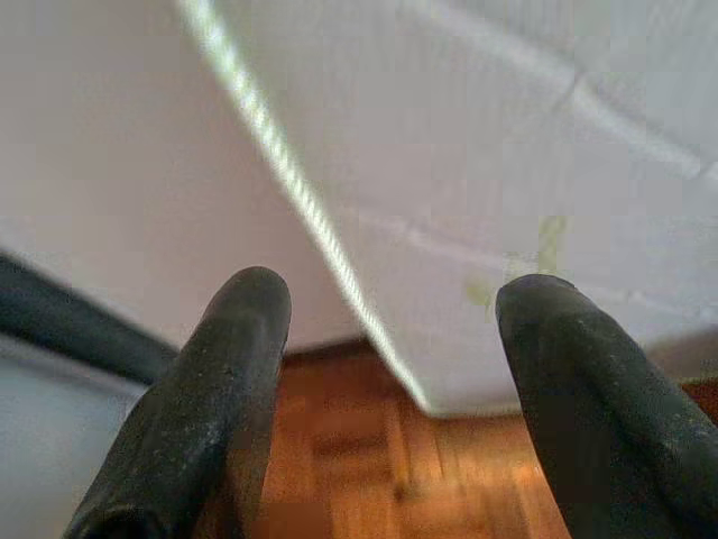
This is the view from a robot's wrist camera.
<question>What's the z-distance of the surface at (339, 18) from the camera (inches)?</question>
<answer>5.4 inches</answer>
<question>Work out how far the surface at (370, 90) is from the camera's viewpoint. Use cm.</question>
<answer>16.1 centimeters</answer>
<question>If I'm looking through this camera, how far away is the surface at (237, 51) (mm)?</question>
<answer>145 millimeters</answer>
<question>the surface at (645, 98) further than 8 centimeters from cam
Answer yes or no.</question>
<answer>Yes</answer>
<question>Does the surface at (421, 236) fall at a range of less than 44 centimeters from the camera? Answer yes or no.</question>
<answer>Yes</answer>
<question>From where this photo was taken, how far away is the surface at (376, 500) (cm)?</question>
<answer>68.3 centimeters</answer>
